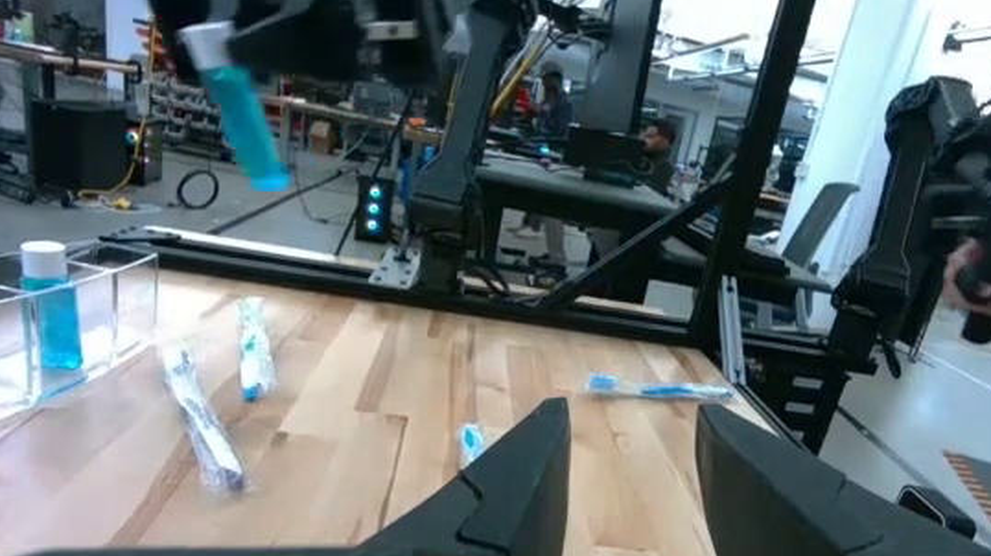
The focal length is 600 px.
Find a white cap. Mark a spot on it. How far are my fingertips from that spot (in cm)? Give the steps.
Where the fingertips would meet: at (635, 426), depth ~ 11.0 cm
White cap: at (203, 37), depth ~ 29.2 cm
Forward = object depth - fingertip depth = 29.2 - 11.0 = 18.2 cm
Right of the fingertips ~ -19.7 cm
Down from the fingertips ~ -16.0 cm
Total distance = sqrt(forward**2 + right**2 + down**2) = sqrt(18.2**2 + (-19.7)**2 + (-16.0)**2) = 31.2 cm
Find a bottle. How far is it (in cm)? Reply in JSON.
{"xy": [52, 341], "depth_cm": 38.6}
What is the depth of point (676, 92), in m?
3.631
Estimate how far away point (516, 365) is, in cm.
51.1
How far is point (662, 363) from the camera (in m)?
0.570
